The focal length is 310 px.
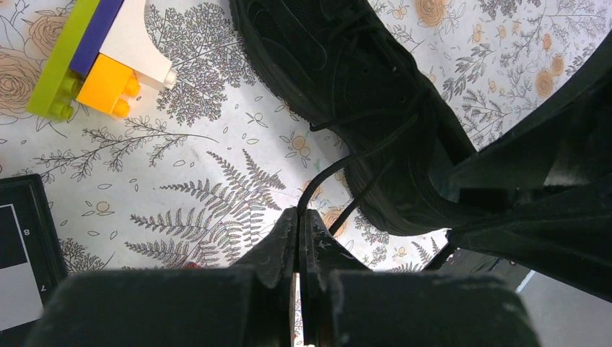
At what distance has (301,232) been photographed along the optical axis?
0.109 meters

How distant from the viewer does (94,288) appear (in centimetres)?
3.2

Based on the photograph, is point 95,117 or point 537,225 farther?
point 95,117

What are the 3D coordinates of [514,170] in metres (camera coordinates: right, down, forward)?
(0.121, -0.004, 0.179)

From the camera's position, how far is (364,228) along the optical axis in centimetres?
30.8

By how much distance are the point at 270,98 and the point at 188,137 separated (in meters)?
0.074

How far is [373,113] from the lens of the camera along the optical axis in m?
0.209

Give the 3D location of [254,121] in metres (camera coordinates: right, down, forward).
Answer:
(-0.044, -0.045, 0.257)

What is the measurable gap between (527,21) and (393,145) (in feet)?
1.125

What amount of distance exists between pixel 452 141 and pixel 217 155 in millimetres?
182

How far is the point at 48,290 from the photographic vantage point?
189mm

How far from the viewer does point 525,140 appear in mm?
163

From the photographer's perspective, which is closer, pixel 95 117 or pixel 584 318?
pixel 95 117

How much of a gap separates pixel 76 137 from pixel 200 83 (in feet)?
0.300

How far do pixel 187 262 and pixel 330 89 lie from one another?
6.68 inches

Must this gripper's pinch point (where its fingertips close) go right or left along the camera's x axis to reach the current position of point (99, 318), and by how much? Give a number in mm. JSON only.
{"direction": "left", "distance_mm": 18}

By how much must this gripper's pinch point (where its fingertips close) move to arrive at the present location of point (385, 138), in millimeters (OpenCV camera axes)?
(56, -45, 68)

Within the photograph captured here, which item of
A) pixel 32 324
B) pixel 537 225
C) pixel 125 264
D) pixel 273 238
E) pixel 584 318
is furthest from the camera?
pixel 584 318

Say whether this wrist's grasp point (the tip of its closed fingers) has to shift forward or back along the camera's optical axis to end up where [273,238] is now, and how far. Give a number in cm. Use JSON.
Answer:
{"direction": "back", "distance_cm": 4.9}

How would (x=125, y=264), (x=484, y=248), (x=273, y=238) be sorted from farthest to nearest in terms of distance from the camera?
(x=125, y=264) → (x=484, y=248) → (x=273, y=238)

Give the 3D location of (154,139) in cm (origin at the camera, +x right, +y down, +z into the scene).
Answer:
(-11.3, -2.8, 22.7)

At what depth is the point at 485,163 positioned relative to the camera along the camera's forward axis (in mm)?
182

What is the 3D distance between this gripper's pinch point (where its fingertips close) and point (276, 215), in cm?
12.3

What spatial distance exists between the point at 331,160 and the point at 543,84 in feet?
1.134

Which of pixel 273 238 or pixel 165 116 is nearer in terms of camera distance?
pixel 273 238

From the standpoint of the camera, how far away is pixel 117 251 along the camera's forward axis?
22.1 cm

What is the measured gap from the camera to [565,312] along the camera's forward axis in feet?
1.524
